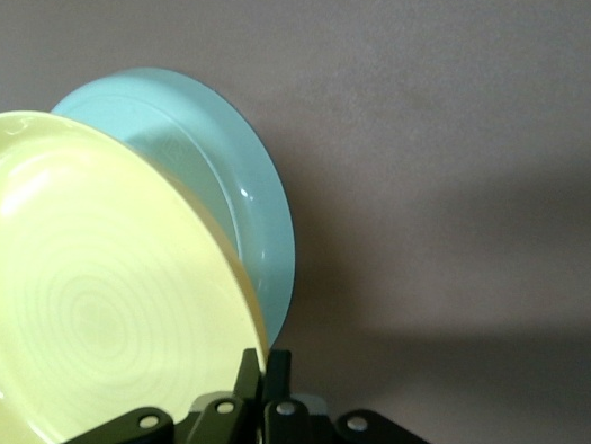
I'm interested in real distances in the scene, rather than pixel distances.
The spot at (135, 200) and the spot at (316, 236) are 79 millimetres apart.
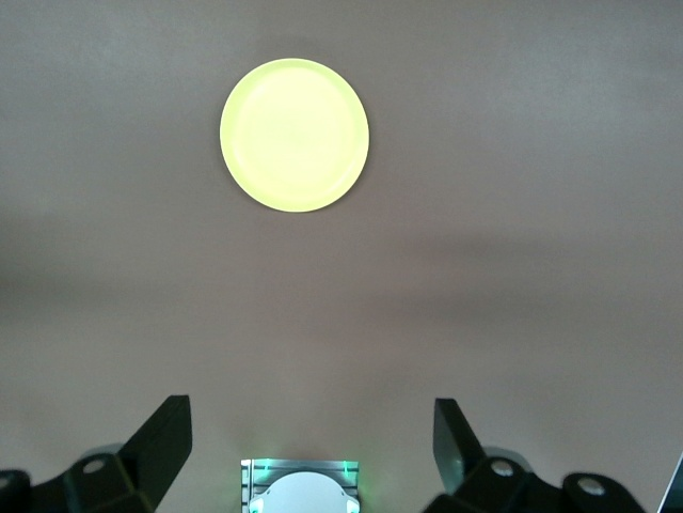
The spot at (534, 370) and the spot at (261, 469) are 475 millimetres apart.
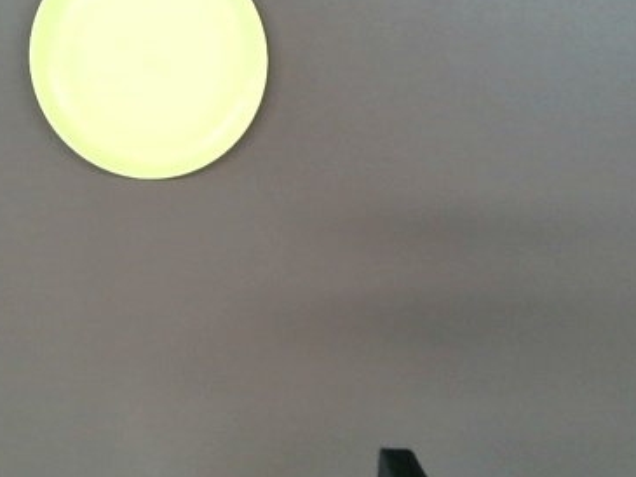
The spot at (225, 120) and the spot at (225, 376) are 235 millimetres apart.
